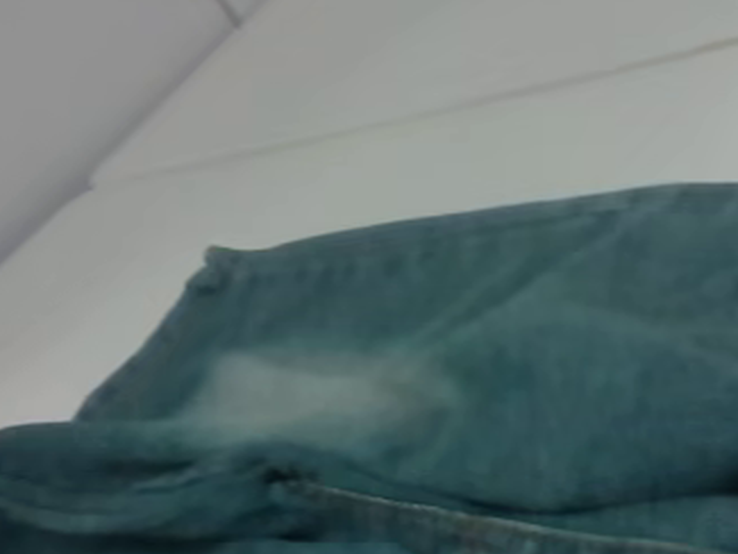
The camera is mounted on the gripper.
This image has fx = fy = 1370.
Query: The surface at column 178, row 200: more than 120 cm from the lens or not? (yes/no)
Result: no
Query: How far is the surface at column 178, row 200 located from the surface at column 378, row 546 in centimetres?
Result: 47.2
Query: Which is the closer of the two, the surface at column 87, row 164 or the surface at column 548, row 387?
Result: surface at column 548, row 387
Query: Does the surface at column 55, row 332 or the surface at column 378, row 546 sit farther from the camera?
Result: surface at column 55, row 332
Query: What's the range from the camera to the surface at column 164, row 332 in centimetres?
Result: 66.6
